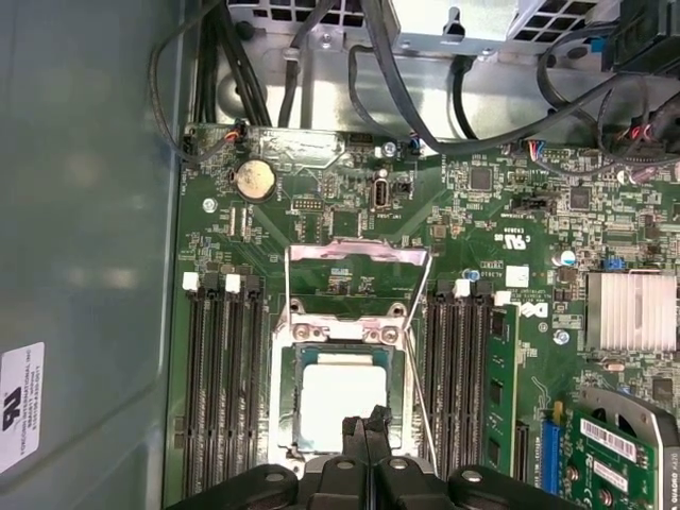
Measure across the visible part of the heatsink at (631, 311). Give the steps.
Actual span ≈ 4.2 cm
Endpoints: (631, 273), (631, 351)
Span in the image = 351 − 273 = 78 px
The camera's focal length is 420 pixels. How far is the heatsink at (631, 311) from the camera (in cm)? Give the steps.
Distance = focal length × actual span / span in the image = 420 × 4.2 / 78 = 22.6 cm
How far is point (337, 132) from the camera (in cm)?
22.9
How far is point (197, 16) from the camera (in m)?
0.20
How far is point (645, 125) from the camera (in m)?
0.23
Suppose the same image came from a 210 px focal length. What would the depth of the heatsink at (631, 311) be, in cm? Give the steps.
Distance = focal length × actual span / span in the image = 210 × 4.2 / 78 = 11.3 cm
